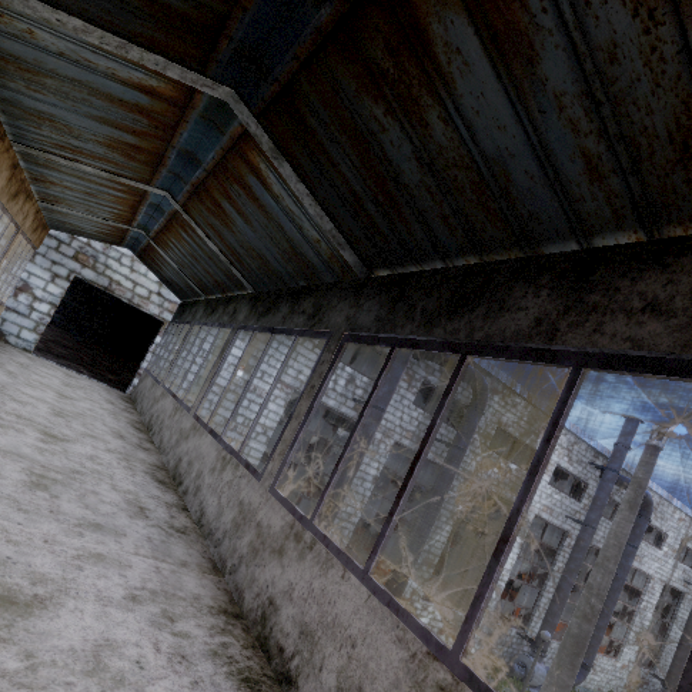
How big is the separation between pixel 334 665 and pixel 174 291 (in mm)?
11051

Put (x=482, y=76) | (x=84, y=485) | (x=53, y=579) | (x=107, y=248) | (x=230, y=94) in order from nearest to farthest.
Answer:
(x=482, y=76)
(x=53, y=579)
(x=230, y=94)
(x=84, y=485)
(x=107, y=248)

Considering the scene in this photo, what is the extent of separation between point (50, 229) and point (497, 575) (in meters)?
12.4

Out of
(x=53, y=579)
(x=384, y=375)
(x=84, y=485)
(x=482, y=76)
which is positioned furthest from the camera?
(x=84, y=485)

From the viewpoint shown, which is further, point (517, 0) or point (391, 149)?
point (391, 149)

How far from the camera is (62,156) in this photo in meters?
5.60

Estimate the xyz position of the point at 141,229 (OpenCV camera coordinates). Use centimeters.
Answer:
(-405, -227, 897)

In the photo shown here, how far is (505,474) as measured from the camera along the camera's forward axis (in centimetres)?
1950

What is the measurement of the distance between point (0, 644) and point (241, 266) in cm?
528

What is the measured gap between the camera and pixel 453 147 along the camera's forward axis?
258 cm

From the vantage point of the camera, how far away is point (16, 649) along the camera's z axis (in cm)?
186

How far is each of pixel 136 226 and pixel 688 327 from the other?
9.07 m

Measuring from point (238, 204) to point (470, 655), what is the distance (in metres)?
21.7

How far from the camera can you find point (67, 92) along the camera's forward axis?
3971 mm

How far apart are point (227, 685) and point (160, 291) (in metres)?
11.3

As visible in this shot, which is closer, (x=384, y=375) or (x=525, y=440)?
(x=384, y=375)

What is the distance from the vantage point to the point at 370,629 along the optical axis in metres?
2.27

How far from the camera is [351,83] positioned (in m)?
2.72

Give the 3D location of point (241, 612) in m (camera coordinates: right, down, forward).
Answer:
(-0.78, 1.99, 3.21)

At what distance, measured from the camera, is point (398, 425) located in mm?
16492

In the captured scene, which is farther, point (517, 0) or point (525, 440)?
point (525, 440)

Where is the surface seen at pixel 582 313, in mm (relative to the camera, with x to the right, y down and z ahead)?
(1125, -145, 2273)

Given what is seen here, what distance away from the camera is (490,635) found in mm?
19777
